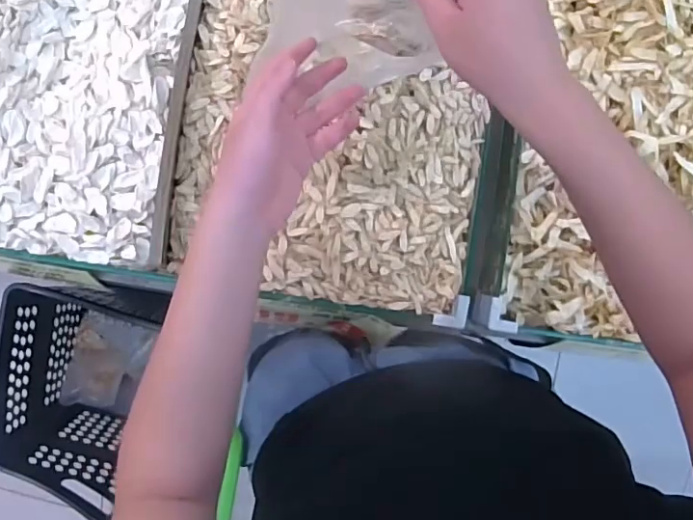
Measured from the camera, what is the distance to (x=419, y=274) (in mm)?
698

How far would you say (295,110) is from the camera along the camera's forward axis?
0.487 m

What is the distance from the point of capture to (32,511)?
4.349 feet

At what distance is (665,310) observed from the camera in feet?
1.168

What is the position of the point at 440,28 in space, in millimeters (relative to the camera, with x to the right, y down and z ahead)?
(61, -146, 353)

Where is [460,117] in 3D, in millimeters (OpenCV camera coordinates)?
(135, -167, 680)

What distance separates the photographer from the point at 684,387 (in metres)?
0.372

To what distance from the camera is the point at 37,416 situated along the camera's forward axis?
108.8 centimetres

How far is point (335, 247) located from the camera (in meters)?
0.661

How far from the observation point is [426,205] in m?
0.679

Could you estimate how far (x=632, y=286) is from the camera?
36.6 cm

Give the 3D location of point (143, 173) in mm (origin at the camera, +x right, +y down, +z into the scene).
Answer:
(-224, -97, 626)
